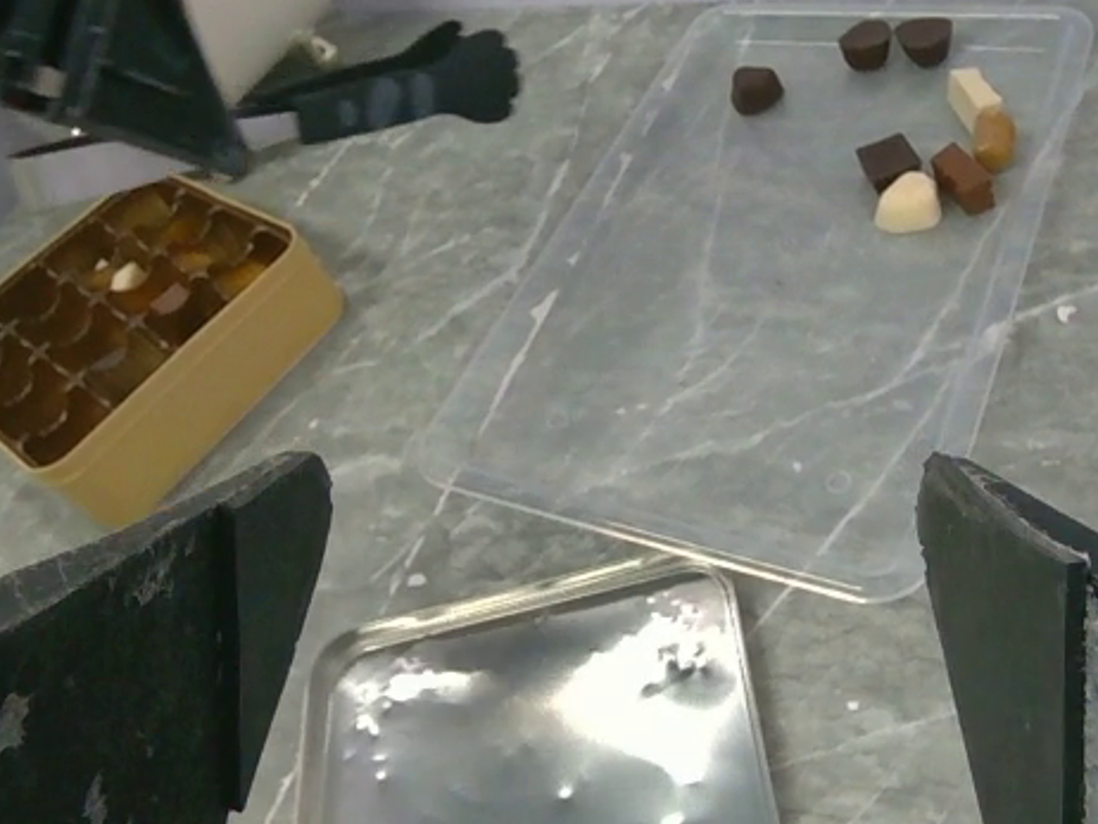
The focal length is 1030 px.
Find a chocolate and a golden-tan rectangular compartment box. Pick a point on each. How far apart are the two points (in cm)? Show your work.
Chocolate: at (868, 39), depth ≈ 60.7 cm
Golden-tan rectangular compartment box: at (141, 331), depth ≈ 55.8 cm
Difference in the image plane ≈ 44.1 cm
Depth difference = 60.7 − 55.8 = 4.9 cm
Distance = √(difference in the image plane² + depth difference²) = √(44.1² + 4.9²) = 44.4 cm
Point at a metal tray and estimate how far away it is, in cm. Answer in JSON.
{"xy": [533, 770], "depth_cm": 39.3}
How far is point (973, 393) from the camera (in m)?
0.450
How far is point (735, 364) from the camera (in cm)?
49.6
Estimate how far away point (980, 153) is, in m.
0.525
